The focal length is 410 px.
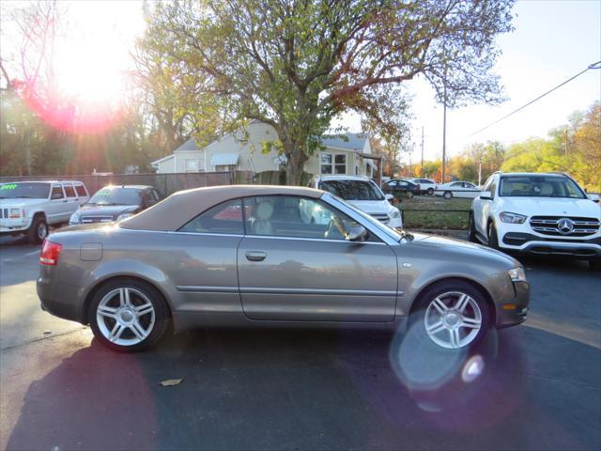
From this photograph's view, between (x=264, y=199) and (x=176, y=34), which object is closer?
(x=264, y=199)

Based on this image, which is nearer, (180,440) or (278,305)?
(180,440)

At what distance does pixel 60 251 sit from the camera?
3.73 metres

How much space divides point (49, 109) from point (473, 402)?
34686 millimetres

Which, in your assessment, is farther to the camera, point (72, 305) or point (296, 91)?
point (296, 91)

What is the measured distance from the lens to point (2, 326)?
180 inches

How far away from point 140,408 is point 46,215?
1024cm

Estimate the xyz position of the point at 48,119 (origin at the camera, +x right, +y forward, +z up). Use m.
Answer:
(-18.16, 29.47, 7.61)

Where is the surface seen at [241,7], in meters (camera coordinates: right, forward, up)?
(-1.77, 12.37, 6.57)

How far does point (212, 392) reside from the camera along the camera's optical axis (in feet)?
10.3

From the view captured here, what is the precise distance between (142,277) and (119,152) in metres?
34.6

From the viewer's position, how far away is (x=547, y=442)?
102 inches

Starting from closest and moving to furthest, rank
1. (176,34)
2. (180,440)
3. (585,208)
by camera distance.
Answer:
(180,440) < (585,208) < (176,34)

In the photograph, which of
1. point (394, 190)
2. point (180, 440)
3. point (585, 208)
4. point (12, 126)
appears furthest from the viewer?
point (394, 190)

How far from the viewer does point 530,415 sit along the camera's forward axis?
2895 millimetres

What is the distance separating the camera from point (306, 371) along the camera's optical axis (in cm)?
349

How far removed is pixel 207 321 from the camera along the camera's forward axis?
12.1ft

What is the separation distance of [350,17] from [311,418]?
1177 centimetres

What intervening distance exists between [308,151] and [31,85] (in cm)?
2582

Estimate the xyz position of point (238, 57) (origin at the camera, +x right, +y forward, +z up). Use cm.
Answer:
(-204, 1334, 547)

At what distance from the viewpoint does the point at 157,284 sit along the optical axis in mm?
3621

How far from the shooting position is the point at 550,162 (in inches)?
2303

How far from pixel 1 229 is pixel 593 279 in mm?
12701
